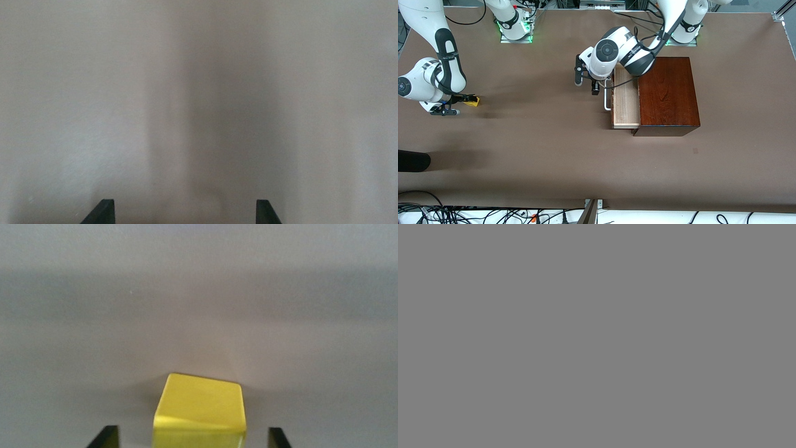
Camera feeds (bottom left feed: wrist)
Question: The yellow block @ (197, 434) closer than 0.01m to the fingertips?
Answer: no

